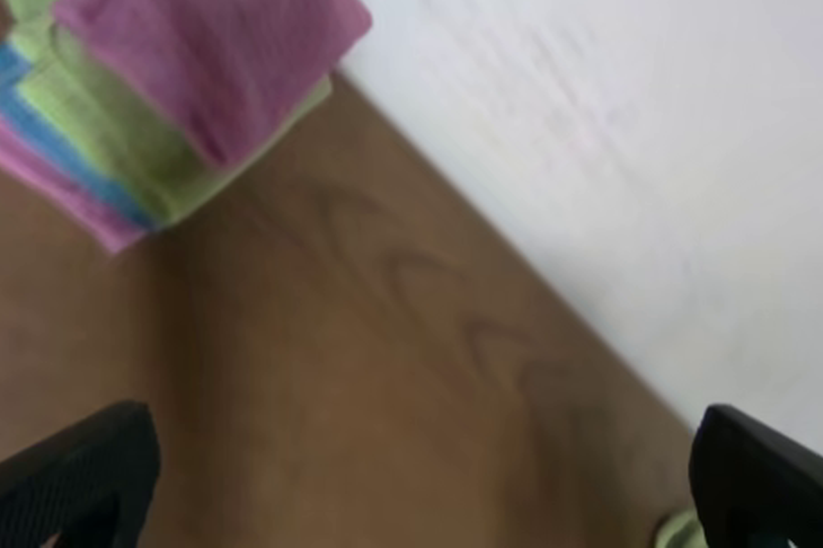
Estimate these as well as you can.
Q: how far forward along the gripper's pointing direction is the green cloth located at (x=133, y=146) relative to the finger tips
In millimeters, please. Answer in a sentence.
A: Along where the gripper points, the separation between its tips and the green cloth located at (x=133, y=146) is 204 mm.
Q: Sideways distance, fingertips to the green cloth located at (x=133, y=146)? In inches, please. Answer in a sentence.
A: I need to move sideways to line up with the green cloth located at (x=133, y=146), and the move is 6 in to the left.
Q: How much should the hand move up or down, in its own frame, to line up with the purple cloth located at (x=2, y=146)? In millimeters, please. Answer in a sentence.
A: For the arm to point straight at the purple cloth located at (x=2, y=146), its up/down shift in the gripper's own frame is 27 mm down.
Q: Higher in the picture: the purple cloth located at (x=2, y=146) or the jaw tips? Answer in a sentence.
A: In the picture, the purple cloth located at (x=2, y=146) appears higher than the jaw tips.
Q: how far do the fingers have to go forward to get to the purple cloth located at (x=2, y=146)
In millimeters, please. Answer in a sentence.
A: Only counting the approach direction, the purple cloth located at (x=2, y=146) is forward of the fingertip plane by 229 mm.
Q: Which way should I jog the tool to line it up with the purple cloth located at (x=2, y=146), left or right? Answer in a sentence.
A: In this image, the purple cloth located at (x=2, y=146) sits on the gripper's left.
